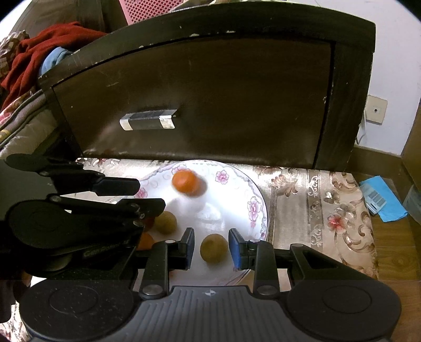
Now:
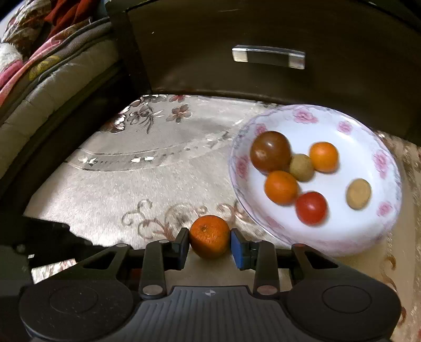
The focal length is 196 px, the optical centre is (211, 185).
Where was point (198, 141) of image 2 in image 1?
hidden
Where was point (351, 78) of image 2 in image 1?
[228, 122]
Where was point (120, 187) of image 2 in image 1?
hidden
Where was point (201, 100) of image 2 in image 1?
[114, 163]
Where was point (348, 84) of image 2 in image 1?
[227, 129]
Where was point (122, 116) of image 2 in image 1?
hidden
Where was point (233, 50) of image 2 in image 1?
[120, 121]
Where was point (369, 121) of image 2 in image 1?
[263, 160]
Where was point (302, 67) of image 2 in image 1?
[173, 126]
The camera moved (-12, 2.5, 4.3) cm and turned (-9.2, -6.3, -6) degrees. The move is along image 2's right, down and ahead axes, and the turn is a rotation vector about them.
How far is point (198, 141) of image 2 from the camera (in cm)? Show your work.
Match in image 1: hidden, so can't triangulate
Depth ≈ 24.8 cm
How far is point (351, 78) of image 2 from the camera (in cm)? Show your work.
Match in image 1: (228, 122)
Lens distortion: too large to triangulate
Depth ≈ 17.0 cm
